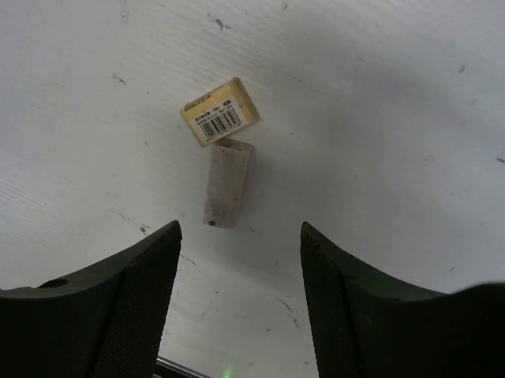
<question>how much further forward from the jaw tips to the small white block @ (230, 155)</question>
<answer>3.8 cm</answer>
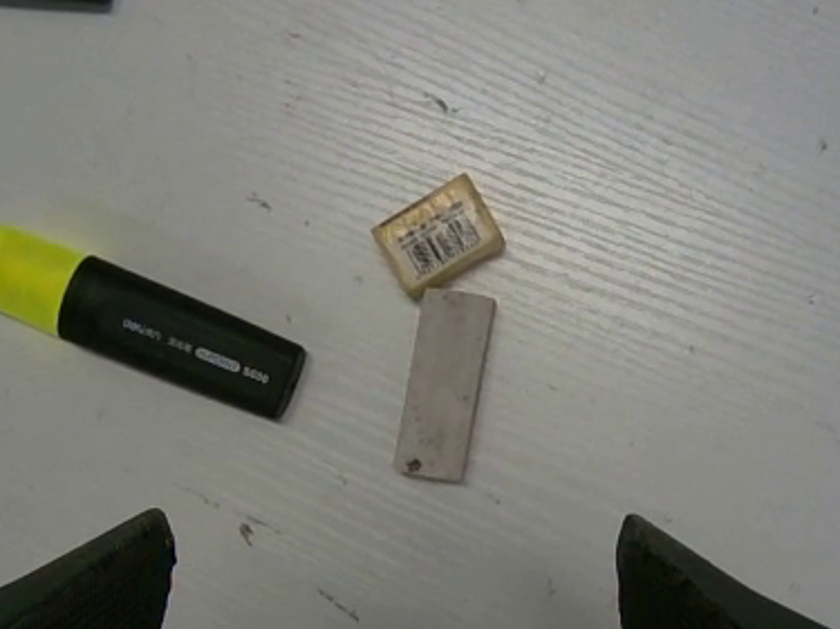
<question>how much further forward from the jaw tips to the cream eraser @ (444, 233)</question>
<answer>12.1 cm</answer>
